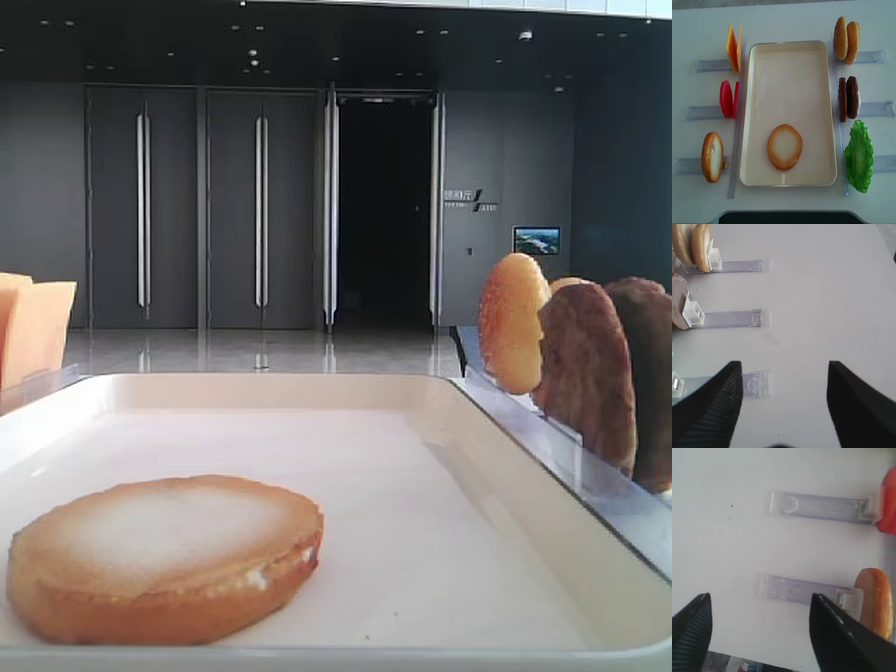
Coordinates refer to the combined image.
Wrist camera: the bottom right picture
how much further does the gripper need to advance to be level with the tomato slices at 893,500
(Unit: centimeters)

The tomato slices at 893,500 is 16.6 centimeters ahead.

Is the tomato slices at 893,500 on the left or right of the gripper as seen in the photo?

Hmm, right.

